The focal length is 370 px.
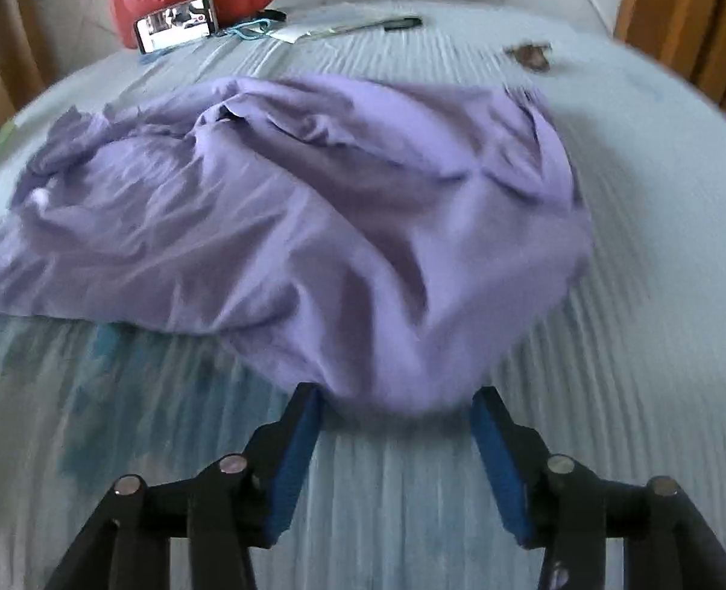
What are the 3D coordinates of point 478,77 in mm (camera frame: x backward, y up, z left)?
(-285, 200, -102)

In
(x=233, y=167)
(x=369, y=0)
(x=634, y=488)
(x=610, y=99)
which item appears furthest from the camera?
(x=369, y=0)

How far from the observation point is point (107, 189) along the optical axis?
0.666ft

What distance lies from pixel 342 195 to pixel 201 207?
0.074 meters

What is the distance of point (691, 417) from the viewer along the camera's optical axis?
0.108 metres

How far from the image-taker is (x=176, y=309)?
145mm

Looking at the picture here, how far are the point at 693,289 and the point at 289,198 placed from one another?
22.2cm

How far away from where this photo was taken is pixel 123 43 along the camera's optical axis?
17.99 inches

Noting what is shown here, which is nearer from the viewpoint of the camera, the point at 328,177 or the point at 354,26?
the point at 328,177

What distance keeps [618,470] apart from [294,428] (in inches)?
4.67

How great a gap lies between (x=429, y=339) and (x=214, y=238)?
0.105 metres

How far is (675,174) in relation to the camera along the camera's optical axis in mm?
204

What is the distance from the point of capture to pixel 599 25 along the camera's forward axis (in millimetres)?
606

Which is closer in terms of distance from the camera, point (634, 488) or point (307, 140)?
point (634, 488)

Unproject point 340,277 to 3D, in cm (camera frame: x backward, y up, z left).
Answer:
(-14.0, 0.7, 0.8)

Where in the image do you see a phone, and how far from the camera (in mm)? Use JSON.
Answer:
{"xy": [176, 26], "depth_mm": 438}

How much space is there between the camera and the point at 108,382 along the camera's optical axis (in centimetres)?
13.8

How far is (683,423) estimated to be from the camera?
0.353 ft
